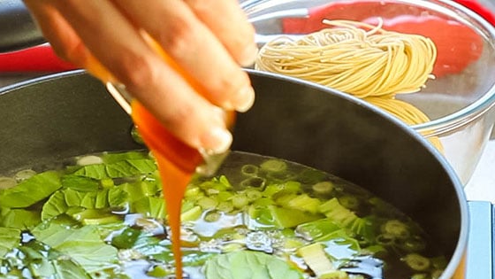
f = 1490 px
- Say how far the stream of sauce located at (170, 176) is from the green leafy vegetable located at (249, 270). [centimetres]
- Estimated: 8 centimetres.
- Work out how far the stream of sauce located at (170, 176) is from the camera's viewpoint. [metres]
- 0.68 metres.
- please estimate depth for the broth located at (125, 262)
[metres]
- The camera is 0.75 metres from the broth located at (125, 262).
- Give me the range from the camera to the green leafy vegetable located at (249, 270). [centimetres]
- I'd estimate 74 centimetres.
